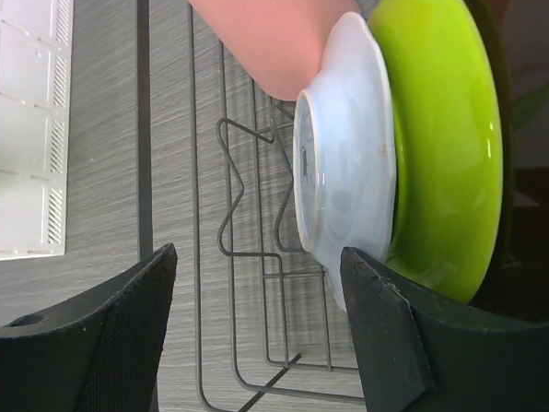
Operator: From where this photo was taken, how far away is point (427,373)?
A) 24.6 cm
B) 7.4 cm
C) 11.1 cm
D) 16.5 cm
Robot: B) 7.4 cm
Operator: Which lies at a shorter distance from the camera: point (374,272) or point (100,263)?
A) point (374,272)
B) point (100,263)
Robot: A) point (374,272)
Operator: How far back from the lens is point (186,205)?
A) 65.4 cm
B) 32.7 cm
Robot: B) 32.7 cm
